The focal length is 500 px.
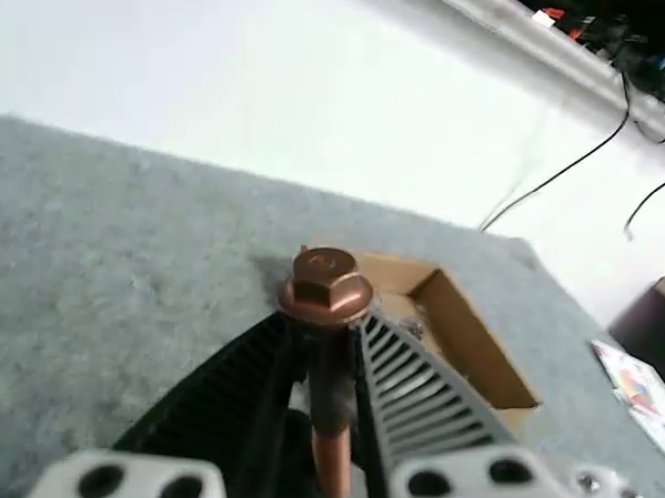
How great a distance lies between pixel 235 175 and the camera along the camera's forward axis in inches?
19.89

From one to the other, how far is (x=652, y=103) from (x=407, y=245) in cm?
41.7

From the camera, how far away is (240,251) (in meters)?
0.404

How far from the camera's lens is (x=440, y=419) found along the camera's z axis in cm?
8.4

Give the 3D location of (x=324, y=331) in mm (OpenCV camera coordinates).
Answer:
(-2, 18, 112)

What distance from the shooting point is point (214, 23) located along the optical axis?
0.417 meters

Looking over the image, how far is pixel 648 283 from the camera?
1.045 metres

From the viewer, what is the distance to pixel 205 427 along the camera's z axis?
0.288 feet

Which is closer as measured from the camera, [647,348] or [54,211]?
[54,211]

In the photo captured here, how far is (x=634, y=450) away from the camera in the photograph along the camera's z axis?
1.474 ft

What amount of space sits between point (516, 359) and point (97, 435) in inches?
14.93

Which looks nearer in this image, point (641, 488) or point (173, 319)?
point (173, 319)

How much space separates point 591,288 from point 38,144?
93.6cm

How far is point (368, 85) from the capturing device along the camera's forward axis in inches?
20.30

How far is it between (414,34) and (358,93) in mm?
78

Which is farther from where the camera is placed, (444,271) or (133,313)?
(444,271)

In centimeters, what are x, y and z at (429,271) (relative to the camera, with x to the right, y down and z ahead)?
(9.0, 2.1, 46.6)

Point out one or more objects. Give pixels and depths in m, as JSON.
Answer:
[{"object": "copper bolt", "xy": [324, 288], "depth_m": 0.108}]
